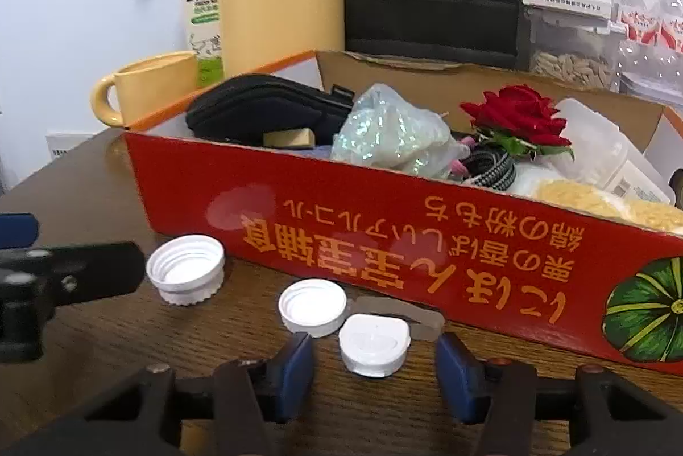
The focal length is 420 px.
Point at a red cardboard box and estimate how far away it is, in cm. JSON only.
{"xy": [619, 292], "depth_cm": 14.1}
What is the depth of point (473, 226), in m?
0.152
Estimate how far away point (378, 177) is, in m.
0.155
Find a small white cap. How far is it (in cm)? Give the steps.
Position in the image: (373, 343)
Endpoints: (339, 342), (406, 350)
Size in the image = sqrt((406 - 339)^2 + (350 - 342)^2) = 67 px
True size ≈ 2.6 cm
Distance = focal length * true size / size in the image = 420 * 2.6 / 67 = 16.3 cm
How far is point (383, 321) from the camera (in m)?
0.172
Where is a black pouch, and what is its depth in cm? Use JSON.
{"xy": [247, 107], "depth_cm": 23.7}
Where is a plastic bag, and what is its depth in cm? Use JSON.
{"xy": [385, 132], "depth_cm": 18.9}
